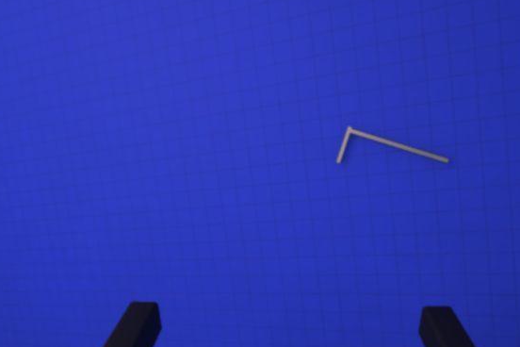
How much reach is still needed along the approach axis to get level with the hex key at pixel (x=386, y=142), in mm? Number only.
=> 70
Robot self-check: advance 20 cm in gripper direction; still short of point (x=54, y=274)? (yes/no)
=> No
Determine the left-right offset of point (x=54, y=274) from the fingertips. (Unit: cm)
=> 17.0 left
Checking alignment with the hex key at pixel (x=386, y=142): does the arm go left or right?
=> right
